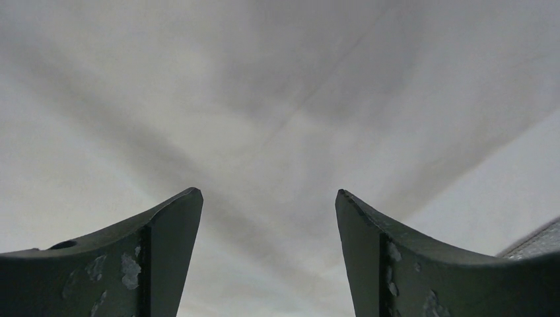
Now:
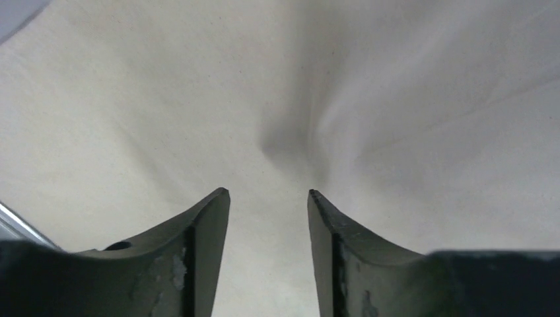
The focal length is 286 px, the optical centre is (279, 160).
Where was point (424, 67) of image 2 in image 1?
[202, 105]
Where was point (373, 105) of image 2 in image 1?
[187, 144]
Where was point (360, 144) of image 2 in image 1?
[198, 173]
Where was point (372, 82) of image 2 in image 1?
[174, 130]
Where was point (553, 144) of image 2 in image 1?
[338, 117]
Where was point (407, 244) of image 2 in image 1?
[289, 227]
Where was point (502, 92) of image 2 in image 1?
[270, 98]
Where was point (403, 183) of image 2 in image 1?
[250, 186]
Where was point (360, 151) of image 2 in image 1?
[202, 177]
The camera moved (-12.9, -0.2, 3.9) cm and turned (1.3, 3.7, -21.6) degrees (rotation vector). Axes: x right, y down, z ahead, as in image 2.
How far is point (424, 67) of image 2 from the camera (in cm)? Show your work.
In image 1: (202, 105)
Lens distortion: small
Without the rotation = (202, 105) rotated by (-1.3, -3.7, 21.6) degrees = (208, 82)
Parallax in x = 208 - 424 = -216 px
Pixels from centre = 208 - 279 = -71 px
Depth = (focal length * move right - pixels from centre * move ahead) / parallax = (286 * (-12.9) - (-71) * 3.9) / (-216) = (-3689.4 - (-276.9)) / (-216) = -3412.5 / (-216) = 15.8 cm
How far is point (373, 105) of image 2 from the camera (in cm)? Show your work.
In image 1: (187, 144)
Lens distortion: small
Without the rotation = (187, 144) rotated by (-1.3, -3.7, 21.6) degrees = (178, 113)
Parallax in x = 178 - 373 = -195 px
Pixels from centre = 178 - 279 = -101 px
Depth = (focal length * move right - pixels from centre * move ahead) / parallax = (286 * (-12.9) - (-101) * 3.9) / (-195) = (-3689.4 - (-393.9)) / (-195) = -3295.5 / (-195) = 16.9 cm
